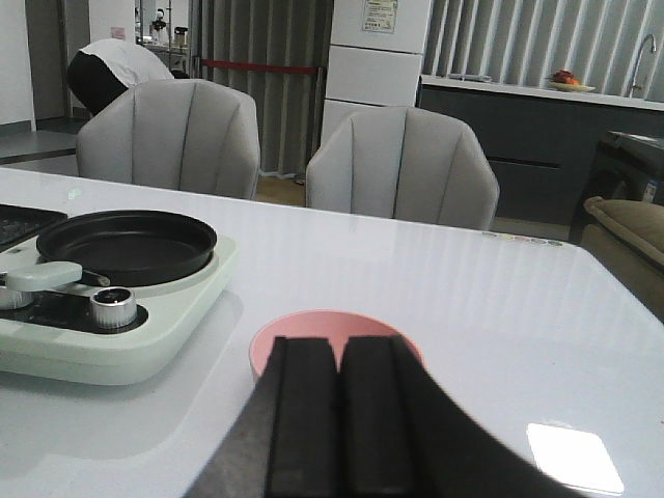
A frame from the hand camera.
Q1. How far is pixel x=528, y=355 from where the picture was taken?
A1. Looks like 525 mm.

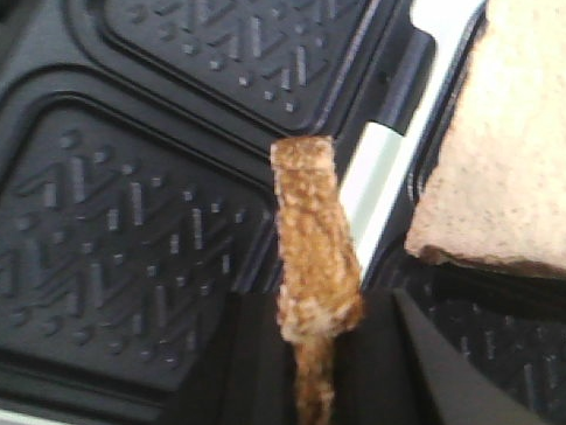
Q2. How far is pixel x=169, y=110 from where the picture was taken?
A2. Looks like 229 mm.

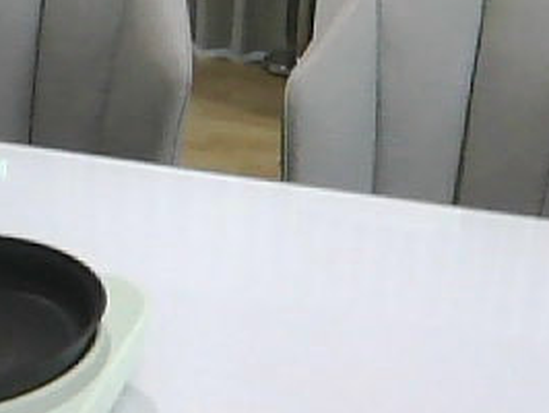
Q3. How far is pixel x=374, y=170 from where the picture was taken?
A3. Looks like 1340 mm.

